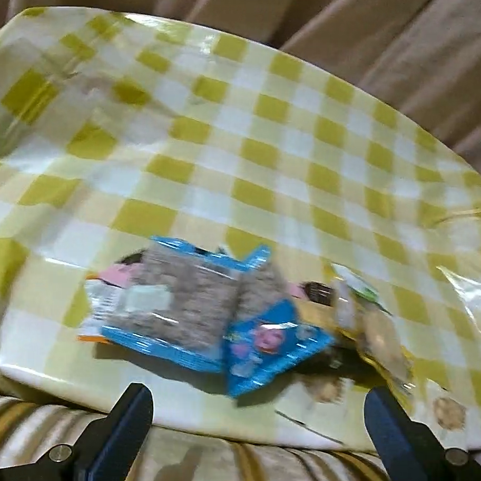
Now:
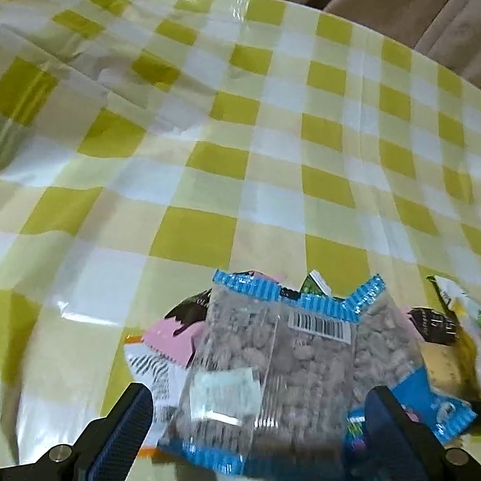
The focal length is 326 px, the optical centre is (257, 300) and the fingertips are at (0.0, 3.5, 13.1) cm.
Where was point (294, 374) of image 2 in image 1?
[194, 293]
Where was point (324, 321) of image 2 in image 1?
[222, 267]
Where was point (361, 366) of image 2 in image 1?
[247, 301]
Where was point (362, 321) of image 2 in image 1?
[251, 273]
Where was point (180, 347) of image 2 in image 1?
[122, 277]
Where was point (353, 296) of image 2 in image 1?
[248, 259]
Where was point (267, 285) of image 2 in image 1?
[186, 246]
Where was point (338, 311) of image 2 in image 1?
[234, 265]
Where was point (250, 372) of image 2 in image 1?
[164, 287]
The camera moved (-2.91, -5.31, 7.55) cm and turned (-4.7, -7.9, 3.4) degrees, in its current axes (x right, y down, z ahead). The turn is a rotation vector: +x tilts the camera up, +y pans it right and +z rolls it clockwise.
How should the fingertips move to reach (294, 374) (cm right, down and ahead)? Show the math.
Same point in image 1: (194, 293)
Lens distortion: small
Without the rotation = (194, 293) rotated by (4.7, 7.9, -3.4) degrees = (238, 269)
Parallax in y = 269 − 374 = -105 px
Pixels from centre = 269 − 300 = -31 px
Depth = (focal length × move down − pixels from centre × move ahead) / parallax = (326 × (-5.31) − (-31) × 7.55) / (-105) = (-1731.06 − (-234.05)) / (-105) = -1497.01 / (-105) = 14.3 cm
Right of the camera = (x − centre x) × depth / focal length = (294 − 257) × 14.3 / 326 = 1.6 cm
Down from the camera = (y − centre y) × depth / focal length = (374 − 300) × 14.3 / 326 = 3.2 cm
Offset = (right, down, depth) − fingertips = (1.6, 3.2, 14.3) − (0.0, 3.5, 13.1) = (1.6, -0.3, 1.2) cm
Between the fingers? maybe
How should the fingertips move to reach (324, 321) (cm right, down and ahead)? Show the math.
Same point in image 1: (222, 267)
Lens distortion: small
Without the rotation = (222, 267) rotated by (4.7, 7.9, -3.4) degrees = (264, 241)
Parallax in y = 241 − 321 = -80 px
Pixels from centre = 241 − 300 = -59 px
Depth = (focal length × move down − pixels from centre × move ahead) / parallax = (326 × (-5.31) − (-59) × 7.55) / (-80) = (-1731.06 − (-445.45)) / (-80) = -1285.61 / (-80) = 16.1 cm
Right of the camera = (x − centre x) × depth / focal length = (324 − 257) × 16.1 / 326 = 3.3 cm
Down from the camera = (y − centre y) × depth / focal length = (321 − 300) × 16.1 / 326 = 1.0 cm
Offset = (right, down, depth) − fingertips = (3.3, 1.0, 16.1) − (0.0, 3.5, 13.1) = (3.3, -2.5, 3.0) cm
Between the fingers? no
